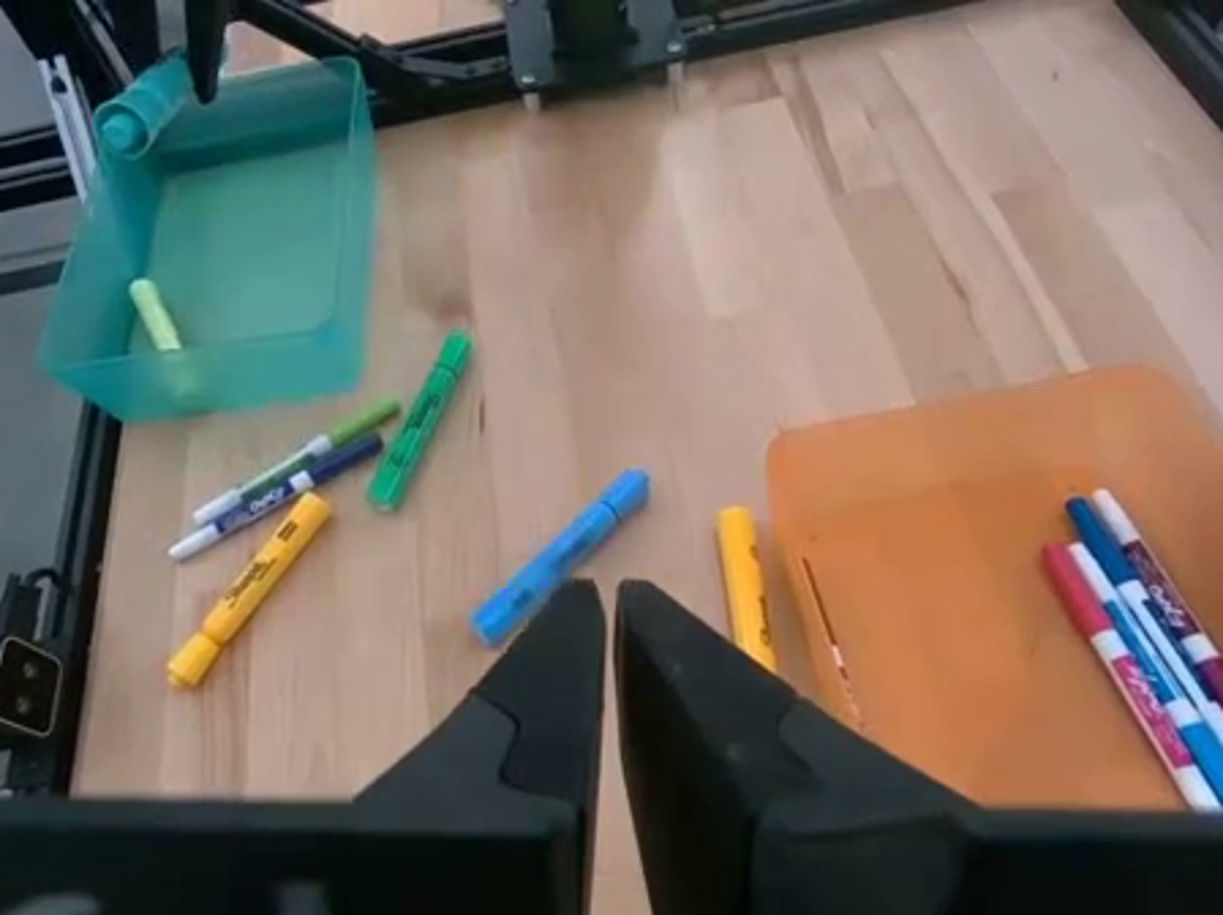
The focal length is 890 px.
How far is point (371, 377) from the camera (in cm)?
55.8
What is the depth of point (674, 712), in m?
0.080
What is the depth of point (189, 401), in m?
0.553
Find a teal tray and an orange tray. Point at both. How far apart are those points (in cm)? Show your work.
Teal tray: pixel (235, 216), depth: about 65.5 cm
Orange tray: pixel (919, 491), depth: about 44.9 cm
Gap across the image: about 46.2 cm
Depth gap = 65.5 - 44.9 = 20.6 cm
Total distance = sqrt(gap across the image^2 + depth gap^2) = sqrt(46.2^2 + 20.6^2) = 50.6 cm
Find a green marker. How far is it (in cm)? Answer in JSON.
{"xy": [399, 467], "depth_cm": 50.7}
